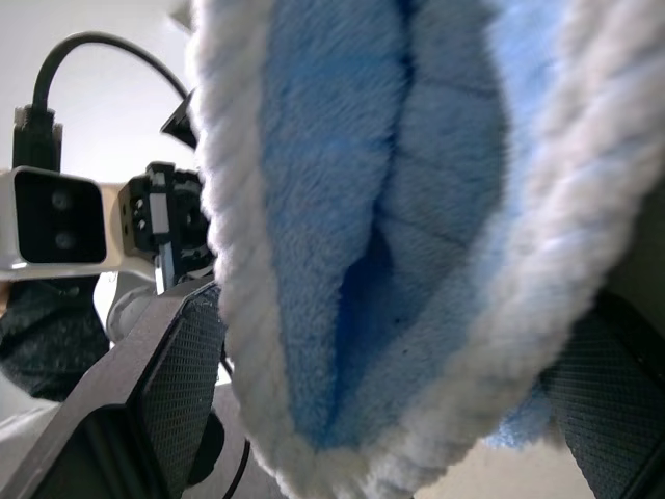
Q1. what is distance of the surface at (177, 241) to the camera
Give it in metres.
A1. Looks like 0.192 m.

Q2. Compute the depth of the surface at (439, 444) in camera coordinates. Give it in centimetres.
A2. 6.1 cm, roughly.

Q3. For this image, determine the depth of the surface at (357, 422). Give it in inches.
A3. Roughly 2.7 in from the viewpoint.

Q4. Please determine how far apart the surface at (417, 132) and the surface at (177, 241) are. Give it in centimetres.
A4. Roughly 14.6 cm.

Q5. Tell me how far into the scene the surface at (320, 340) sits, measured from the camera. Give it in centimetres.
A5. The camera is 7.1 cm from the surface at (320, 340).

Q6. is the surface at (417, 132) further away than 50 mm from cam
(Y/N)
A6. Y

